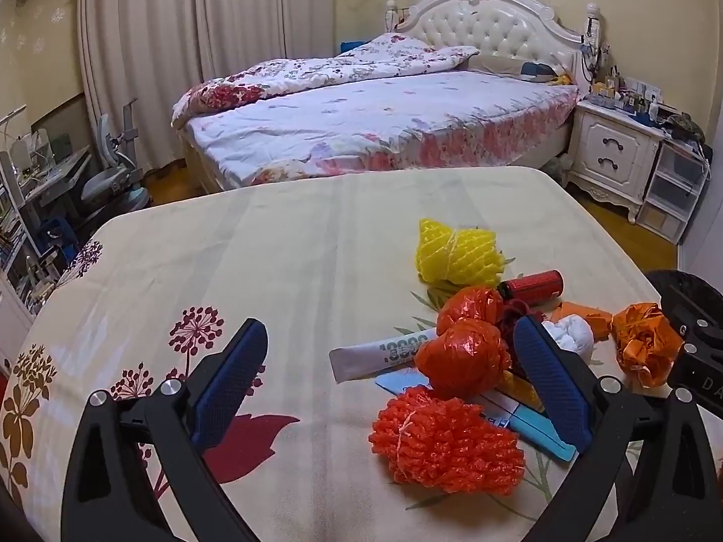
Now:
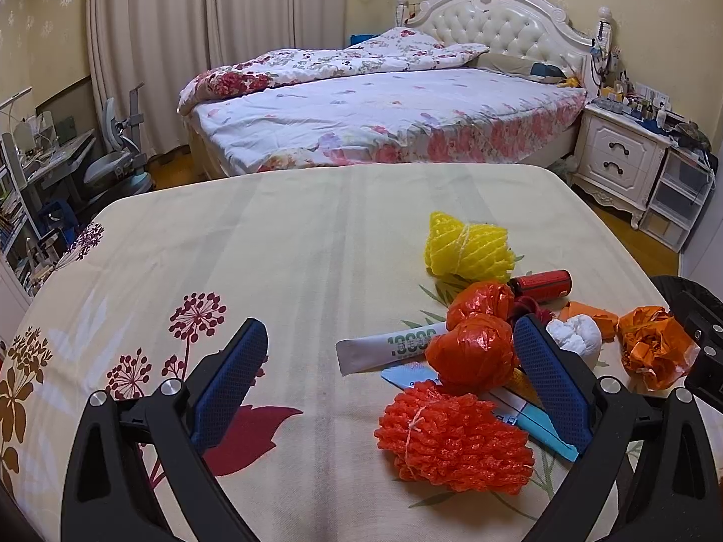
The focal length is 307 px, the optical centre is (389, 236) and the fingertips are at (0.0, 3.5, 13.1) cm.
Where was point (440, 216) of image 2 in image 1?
[428, 223]
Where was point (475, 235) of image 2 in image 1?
[464, 240]
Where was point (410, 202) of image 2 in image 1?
[400, 208]
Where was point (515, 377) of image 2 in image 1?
[507, 379]
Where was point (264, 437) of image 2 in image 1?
[263, 444]
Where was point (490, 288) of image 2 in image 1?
[478, 292]
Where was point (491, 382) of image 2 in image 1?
[481, 386]
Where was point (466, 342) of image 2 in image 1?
[452, 348]
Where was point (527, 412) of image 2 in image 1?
[520, 414]
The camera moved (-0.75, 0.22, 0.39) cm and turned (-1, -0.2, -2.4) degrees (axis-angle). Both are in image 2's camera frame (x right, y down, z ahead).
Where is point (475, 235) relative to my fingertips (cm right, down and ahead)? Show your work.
Match in image 1: (464, 240)
Lens distortion: too large to triangulate
Depth: about 22.3 cm
Right of the camera: about 6.4 cm
Down from the camera: about -0.1 cm
From the fingertips = (right, down, depth) - fingertips = (6.4, -0.1, 22.3) - (0.0, 3.5, 13.1) = (6.4, -3.6, 9.2) cm
Between the fingers? no
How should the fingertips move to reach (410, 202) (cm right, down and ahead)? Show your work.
Match in image 1: (400, 208)
Lens distortion: small
Corrected for the turn = (400, 208) rotated by (1, 0.2, 2.4) degrees = (402, 203)
Shift in x = 402 - 410 = -8 px, too small to triangulate
Depth: about 34.6 cm
Right of the camera = (x - centre x) * depth / focal length = (410 - 389) * 34.6 / 307 = 2.4 cm
Down from the camera = (y - centre y) * depth / focal length = (202 - 236) * 34.6 / 307 = -3.8 cm
From the fingertips = (right, down, depth) - fingertips = (2.4, -3.8, 34.6) - (0.0, 3.5, 13.1) = (2.4, -7.3, 21.5) cm
Between the fingers? no
